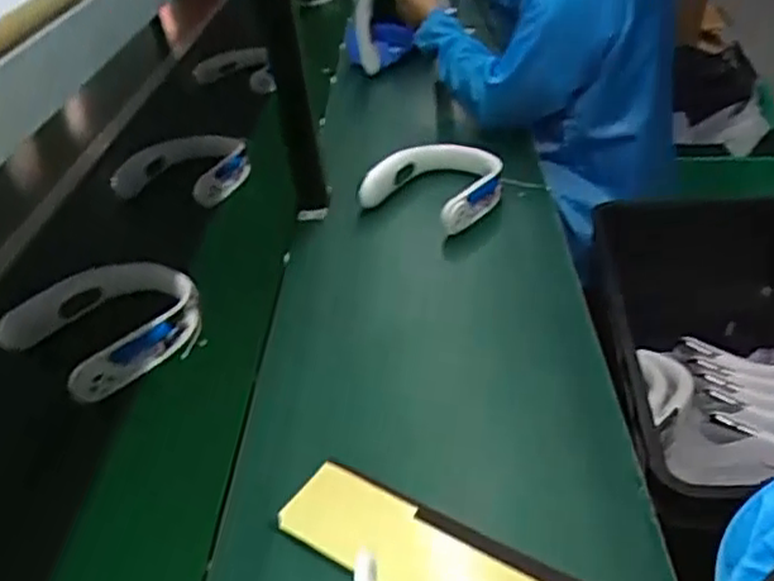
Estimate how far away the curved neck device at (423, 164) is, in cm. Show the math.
Edge pixels: (358, 190), (502, 190)
Physical span ~ 22.9 cm
Apparent span = 502 - 358 = 144 px
Focal length ~ 720 px
Depth = focal length * physical span / apparent span = 720 * 22.9 / 144 = 114.5 cm
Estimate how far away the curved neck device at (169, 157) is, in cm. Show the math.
Edge pixels: (119, 166), (247, 179)
Physical span ~ 21.2 cm
Apparent span = sqrt((247 - 119)**2 + (179 - 166)**2) = 129 px
Depth = focal length * physical span / apparent span = 720 * 21.2 / 129 = 118.3 cm
